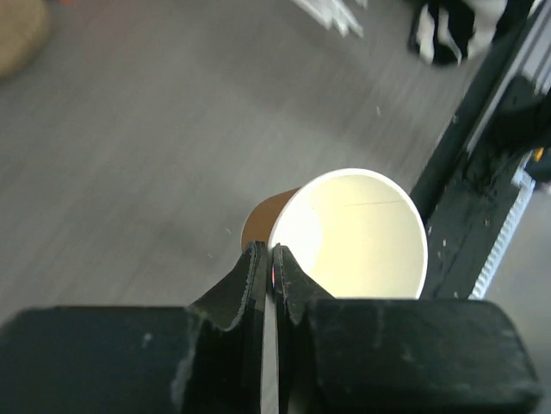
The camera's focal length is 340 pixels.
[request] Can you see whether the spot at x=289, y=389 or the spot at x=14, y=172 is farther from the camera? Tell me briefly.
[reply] The spot at x=14, y=172, I'd say.
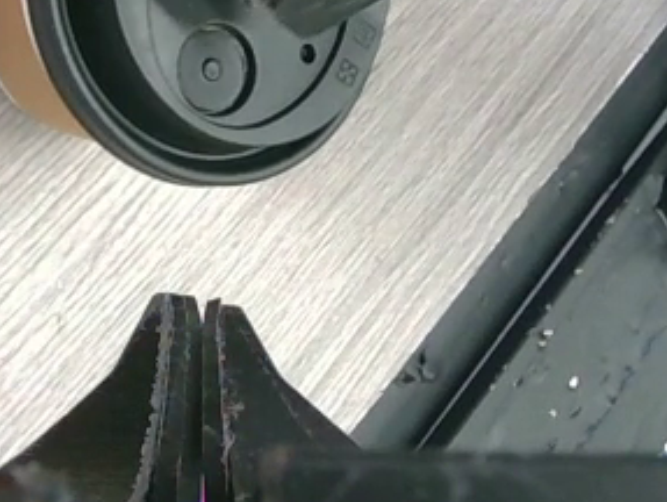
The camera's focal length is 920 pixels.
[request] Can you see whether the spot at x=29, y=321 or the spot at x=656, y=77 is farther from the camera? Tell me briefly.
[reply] The spot at x=656, y=77, I'd say.
